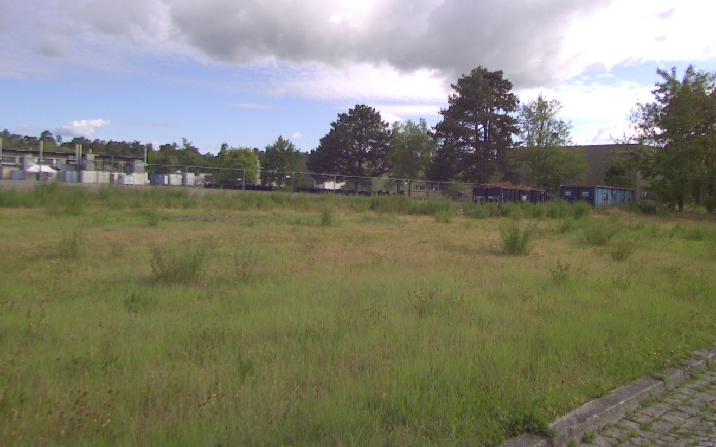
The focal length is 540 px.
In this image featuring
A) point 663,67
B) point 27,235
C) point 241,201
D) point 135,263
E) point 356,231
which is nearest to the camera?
point 135,263

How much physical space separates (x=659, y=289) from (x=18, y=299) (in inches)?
345

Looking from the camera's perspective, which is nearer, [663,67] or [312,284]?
[312,284]

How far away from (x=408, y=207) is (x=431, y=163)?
50044 millimetres

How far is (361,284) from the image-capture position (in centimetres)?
775

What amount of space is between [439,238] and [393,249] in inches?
118

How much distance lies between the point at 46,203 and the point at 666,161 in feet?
116

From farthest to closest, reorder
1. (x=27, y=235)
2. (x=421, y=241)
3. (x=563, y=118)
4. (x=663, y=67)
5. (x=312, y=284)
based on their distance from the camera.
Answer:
(x=563, y=118) → (x=663, y=67) → (x=421, y=241) → (x=27, y=235) → (x=312, y=284)

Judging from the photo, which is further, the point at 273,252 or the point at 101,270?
the point at 273,252

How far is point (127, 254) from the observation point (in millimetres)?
9772

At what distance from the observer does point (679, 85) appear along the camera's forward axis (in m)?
36.0

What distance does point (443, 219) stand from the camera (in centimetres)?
2231

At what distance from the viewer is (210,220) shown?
1802cm

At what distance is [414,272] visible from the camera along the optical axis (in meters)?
9.24

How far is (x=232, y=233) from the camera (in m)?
14.1

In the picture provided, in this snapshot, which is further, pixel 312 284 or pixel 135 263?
pixel 135 263

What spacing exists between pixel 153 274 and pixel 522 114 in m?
71.2

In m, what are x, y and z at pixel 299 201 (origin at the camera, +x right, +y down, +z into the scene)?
(-3.11, -1.12, 28.45)

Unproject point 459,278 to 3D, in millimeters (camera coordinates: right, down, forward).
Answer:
(1581, 816, 8454)

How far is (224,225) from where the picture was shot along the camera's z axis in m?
15.6

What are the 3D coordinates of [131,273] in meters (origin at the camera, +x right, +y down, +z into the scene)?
(-3.23, 0.68, 7.69)

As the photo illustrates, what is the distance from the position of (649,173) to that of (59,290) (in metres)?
38.8

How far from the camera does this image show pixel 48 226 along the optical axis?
13.0 metres
